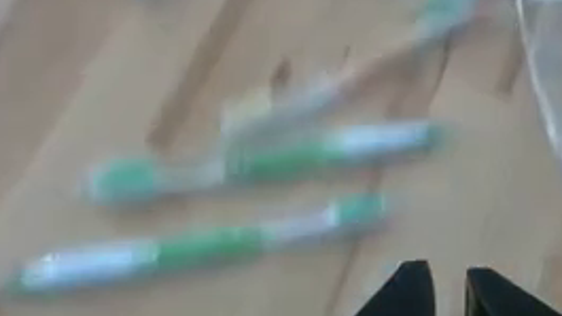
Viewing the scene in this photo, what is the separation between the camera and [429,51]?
1.305 ft

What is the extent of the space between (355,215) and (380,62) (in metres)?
0.095

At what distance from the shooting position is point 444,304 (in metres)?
0.342

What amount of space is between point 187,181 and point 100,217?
4.4cm

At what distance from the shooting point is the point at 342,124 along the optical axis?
37.6cm

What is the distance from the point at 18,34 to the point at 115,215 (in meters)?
0.113

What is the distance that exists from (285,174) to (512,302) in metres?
0.277

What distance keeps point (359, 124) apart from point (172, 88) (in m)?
0.101

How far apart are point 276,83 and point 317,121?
1.24 inches

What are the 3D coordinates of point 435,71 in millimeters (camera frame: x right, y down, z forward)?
(91, -51, 394)

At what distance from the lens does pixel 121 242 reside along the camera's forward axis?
344 mm

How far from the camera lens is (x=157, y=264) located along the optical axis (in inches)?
13.26

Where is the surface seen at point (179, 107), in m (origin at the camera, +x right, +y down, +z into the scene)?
(-0.052, -0.027, 0.375)

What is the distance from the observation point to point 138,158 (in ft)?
1.189

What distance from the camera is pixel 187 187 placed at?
13.98 inches

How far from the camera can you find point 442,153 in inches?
14.72

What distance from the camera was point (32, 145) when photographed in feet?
1.186

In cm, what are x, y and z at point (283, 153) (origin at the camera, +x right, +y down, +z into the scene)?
(0.2, -0.2, 36.2)
